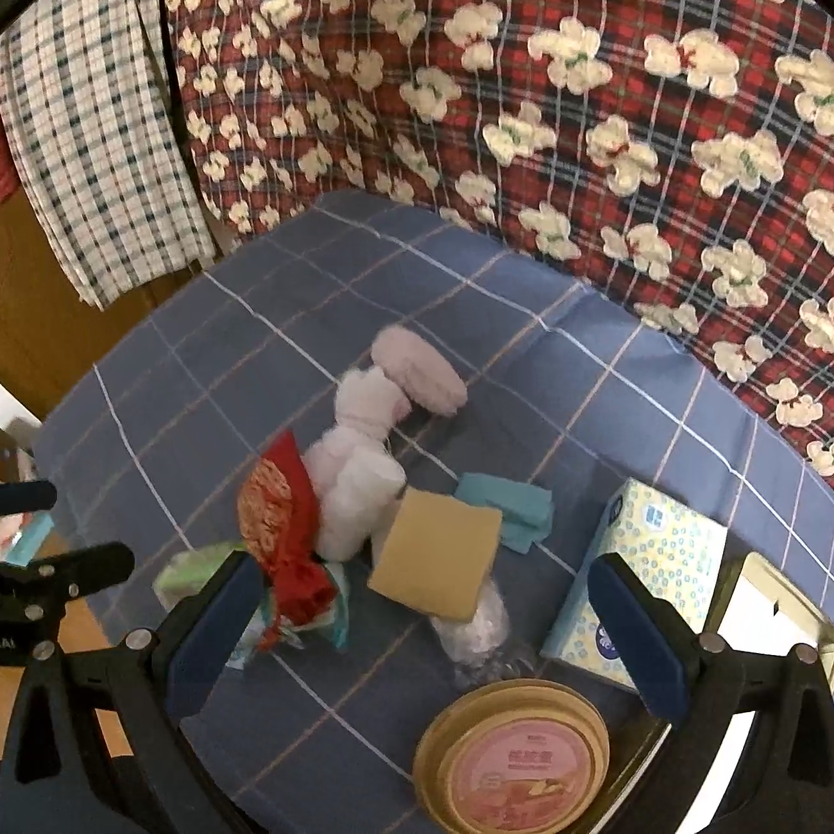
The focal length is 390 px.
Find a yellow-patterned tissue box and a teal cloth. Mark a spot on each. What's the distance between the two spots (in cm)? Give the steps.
Yellow-patterned tissue box: at (670, 545), depth: about 21.0 cm
Teal cloth: at (524, 505), depth: about 26.3 cm
Gap in the image plane: about 9.1 cm
Depth gap = 26.3 - 21.0 = 5.3 cm
Distance = sqrt(gap in the image plane^2 + depth gap^2) = sqrt(9.1^2 + 5.3^2) = 10.5 cm
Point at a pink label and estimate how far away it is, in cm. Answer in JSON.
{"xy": [496, 774], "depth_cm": 15.3}
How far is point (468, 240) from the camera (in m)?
0.432
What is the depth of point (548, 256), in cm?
39.7
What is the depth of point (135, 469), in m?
0.285
